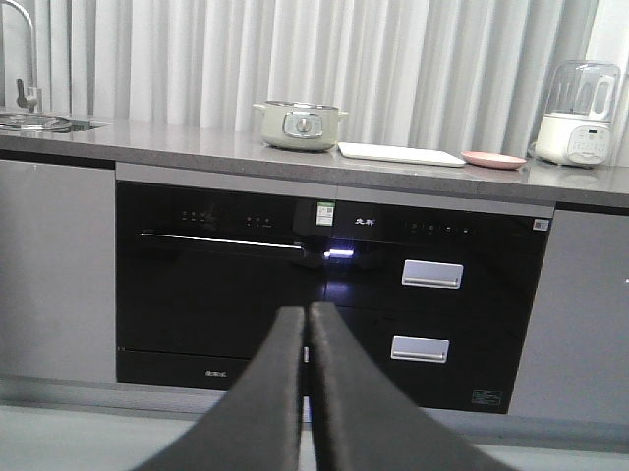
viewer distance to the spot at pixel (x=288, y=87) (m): 1.898
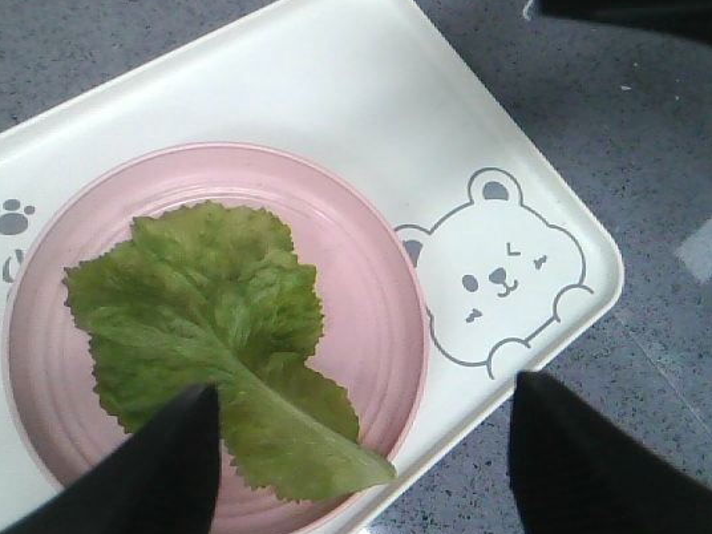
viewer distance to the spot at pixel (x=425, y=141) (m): 0.403
